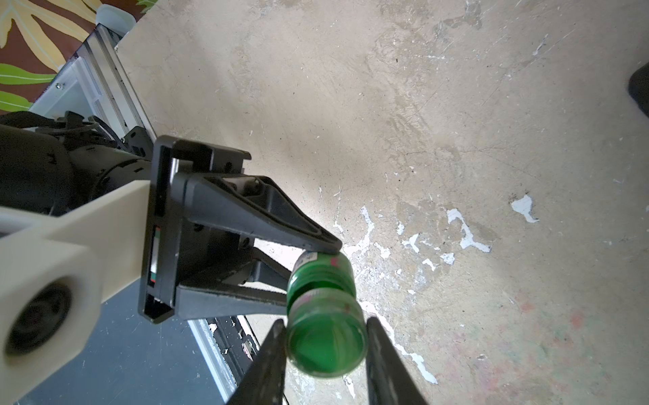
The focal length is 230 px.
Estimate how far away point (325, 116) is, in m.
0.32
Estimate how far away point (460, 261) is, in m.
0.27
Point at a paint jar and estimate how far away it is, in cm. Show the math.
Pixel: (325, 329)
Endpoints: (288, 314), (362, 315)
Span in pixels = sqrt((362 - 288)^2 + (315 - 314)^2) = 74 px
Actual span: about 2.9 cm
Distance from the camera = focal length * actual span / span in pixels = 230 * 2.9 / 74 = 9.0 cm
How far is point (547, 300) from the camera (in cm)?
25.3
